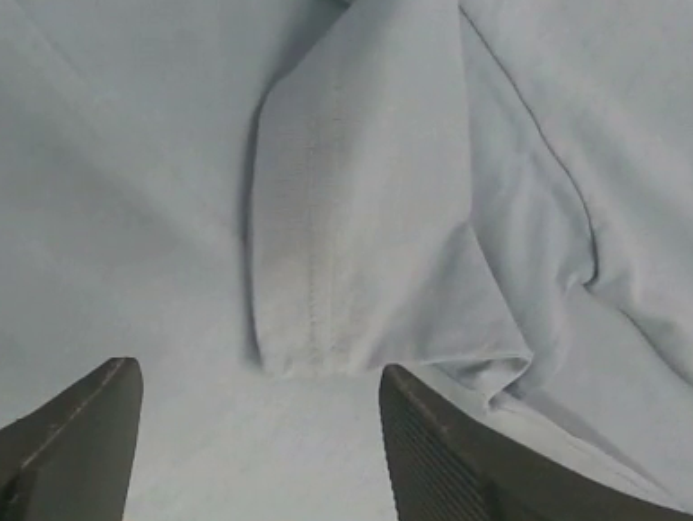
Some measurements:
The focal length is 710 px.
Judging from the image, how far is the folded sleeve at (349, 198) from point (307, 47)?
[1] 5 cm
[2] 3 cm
[1] 5 cm
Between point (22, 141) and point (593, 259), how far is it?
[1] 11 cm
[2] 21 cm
[2] 21 cm
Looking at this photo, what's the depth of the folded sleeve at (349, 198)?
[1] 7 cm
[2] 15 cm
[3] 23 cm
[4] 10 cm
[3] 23 cm
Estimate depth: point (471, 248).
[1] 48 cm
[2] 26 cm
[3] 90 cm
[2] 26 cm
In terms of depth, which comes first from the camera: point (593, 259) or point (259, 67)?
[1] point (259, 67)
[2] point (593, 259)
[1] point (259, 67)
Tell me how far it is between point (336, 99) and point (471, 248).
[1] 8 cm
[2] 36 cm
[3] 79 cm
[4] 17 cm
[1] 8 cm
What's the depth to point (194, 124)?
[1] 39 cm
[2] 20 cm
[2] 20 cm
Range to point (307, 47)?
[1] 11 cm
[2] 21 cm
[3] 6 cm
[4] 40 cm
[2] 21 cm
